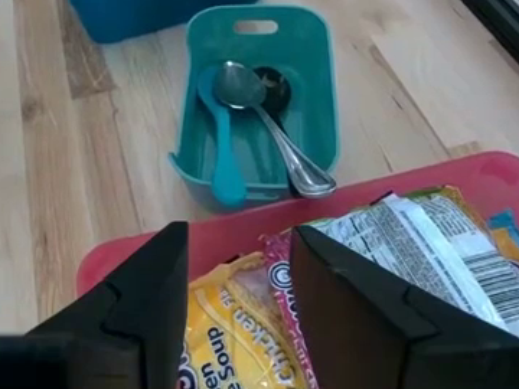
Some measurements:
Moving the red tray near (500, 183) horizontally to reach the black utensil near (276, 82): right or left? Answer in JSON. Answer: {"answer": "left"}
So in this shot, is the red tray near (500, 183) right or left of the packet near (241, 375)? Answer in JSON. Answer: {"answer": "right"}
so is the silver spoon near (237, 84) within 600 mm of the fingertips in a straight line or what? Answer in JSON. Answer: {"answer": true}
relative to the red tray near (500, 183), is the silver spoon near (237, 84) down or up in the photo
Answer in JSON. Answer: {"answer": "up"}
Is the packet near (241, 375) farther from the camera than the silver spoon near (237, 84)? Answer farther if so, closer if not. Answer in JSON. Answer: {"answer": "closer"}
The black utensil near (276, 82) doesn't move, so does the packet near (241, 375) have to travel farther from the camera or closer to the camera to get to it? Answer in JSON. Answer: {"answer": "farther"}
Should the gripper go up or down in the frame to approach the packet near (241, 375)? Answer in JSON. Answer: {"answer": "down"}
